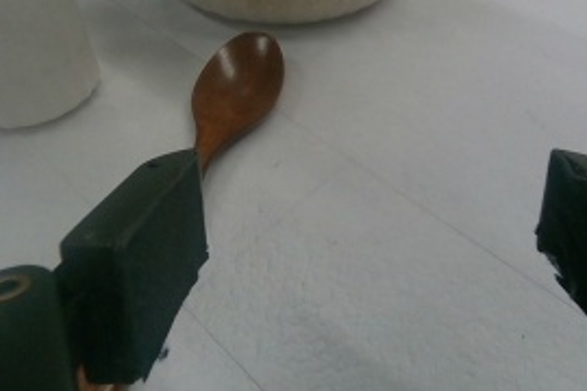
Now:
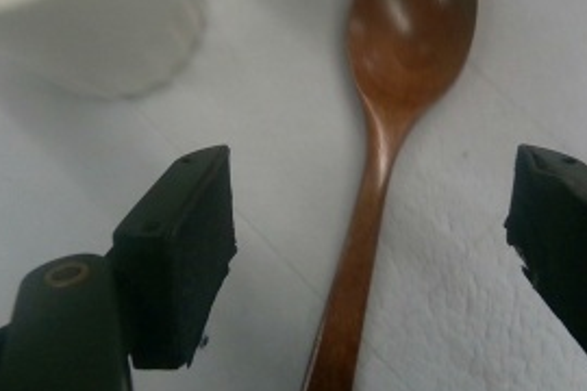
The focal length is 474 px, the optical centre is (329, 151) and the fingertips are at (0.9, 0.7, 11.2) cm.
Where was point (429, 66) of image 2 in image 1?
[249, 112]
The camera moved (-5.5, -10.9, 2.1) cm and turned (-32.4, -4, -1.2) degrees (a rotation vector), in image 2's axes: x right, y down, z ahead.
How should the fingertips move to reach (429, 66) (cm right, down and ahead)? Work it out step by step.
Same point in image 1: (249, 112)
Lens distortion: small
Corrected for the turn = (249, 112) rotated by (32.4, 4, 1.2) degrees = (272, -207)
Parallax in y = -207 - 66 = -273 px
Pixels from centre = -207 - 151 = -358 px
Depth = (focal length * move down - pixels from centre * move ahead) / parallax = (474 * (-10.9) - (-358) * 2.1) / (-273) = (-5166.6 - (-751.8)) / (-273) = -4414.8 / (-273) = 16.2 cm
Right of the camera = (x - centre x) * depth / focal length = (429 - 329) * 16.2 / 474 = 3.4 cm
Down from the camera = (y - centre y) * depth / focal length = (66 - 151) * 16.2 / 474 = -2.9 cm
From the fingertips = (right, down, depth) - fingertips = (3.4, -2.9, 16.2) - (0.9, 0.7, 11.2) = (2.5, -3.6, 5.0) cm
Between the fingers? no
